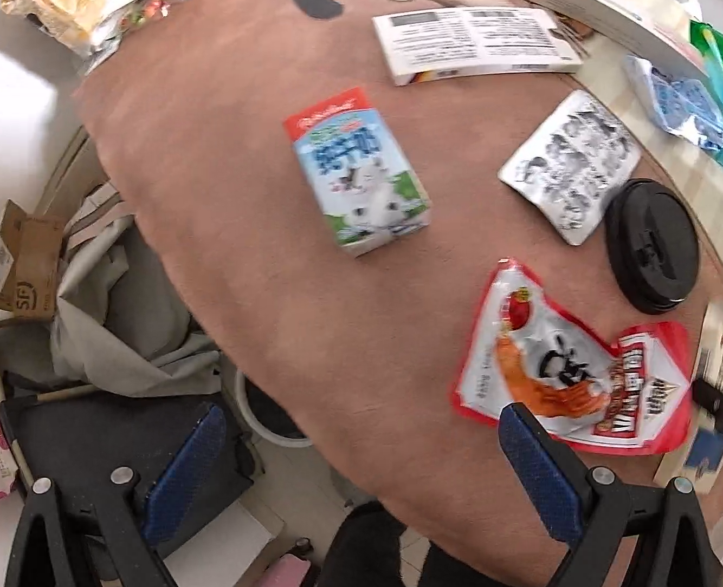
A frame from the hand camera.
At what distance from the camera does the spot at column 423, row 390 appear? Use a full sentence. Answer: Relative to the camera, the spot at column 423, row 390 sits at a depth of 176 mm.
Estimate the distance from the camera to the spot at column 355, row 199. Use a full sentence. Answer: Looking through the camera, the spot at column 355, row 199 is about 156 mm away.
From where this photo was taken, how far away is the spot at column 261, row 455? Use a full sentence. Answer: From the viewpoint of this photo, the spot at column 261, row 455 is 930 mm away.
How far into the scene is the spot at column 509, row 298, counting from the camera? Use a full sentence. Answer: In this image, the depth of the spot at column 509, row 298 is roughly 168 mm.
Given the spot at column 105, row 111 and the spot at column 533, row 404, return the one farther from the camera. Use a full sentence. Answer: Of the spot at column 105, row 111 and the spot at column 533, row 404, the more distant from the viewpoint is the spot at column 105, row 111.
